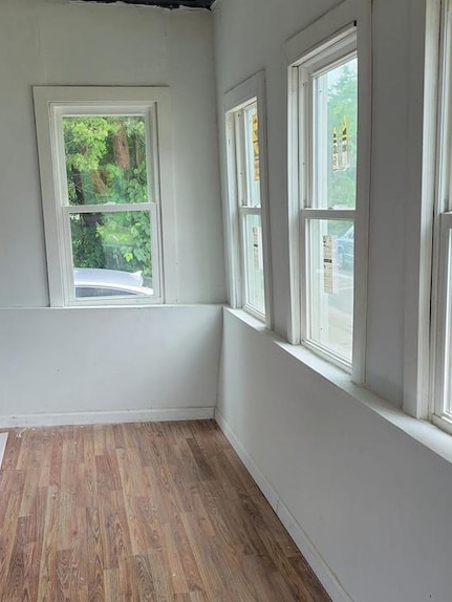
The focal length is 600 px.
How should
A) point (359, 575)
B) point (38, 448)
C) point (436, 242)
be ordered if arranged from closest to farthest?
point (436, 242) < point (359, 575) < point (38, 448)

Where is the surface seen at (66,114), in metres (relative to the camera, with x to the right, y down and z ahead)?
(-1.07, -1.24, 4.04)

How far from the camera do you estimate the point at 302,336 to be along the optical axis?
2.87 meters

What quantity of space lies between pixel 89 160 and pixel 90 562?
8.63 ft

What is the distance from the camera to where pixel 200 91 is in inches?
163

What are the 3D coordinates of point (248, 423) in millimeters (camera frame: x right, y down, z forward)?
(131, 730, 3527)

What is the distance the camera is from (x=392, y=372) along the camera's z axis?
79.2 inches

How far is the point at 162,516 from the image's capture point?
9.74 ft

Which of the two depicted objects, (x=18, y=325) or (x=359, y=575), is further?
(x=18, y=325)

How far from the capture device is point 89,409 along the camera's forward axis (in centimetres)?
427

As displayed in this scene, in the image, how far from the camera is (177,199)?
4.20m

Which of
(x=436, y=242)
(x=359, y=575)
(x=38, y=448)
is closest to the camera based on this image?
(x=436, y=242)

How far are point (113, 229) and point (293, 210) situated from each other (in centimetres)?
175

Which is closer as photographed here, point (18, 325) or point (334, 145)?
point (334, 145)

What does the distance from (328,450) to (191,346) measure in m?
2.04

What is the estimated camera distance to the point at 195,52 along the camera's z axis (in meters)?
4.12

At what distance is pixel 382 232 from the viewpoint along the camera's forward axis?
2.03 metres

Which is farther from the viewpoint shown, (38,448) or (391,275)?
(38,448)

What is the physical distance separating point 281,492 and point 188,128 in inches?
99.2

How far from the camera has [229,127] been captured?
3916 millimetres

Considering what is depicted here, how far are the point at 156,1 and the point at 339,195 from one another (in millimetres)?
2269

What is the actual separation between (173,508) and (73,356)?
1556 mm

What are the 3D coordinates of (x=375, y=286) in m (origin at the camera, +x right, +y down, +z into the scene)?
(0.51, -0.05, 2.08)
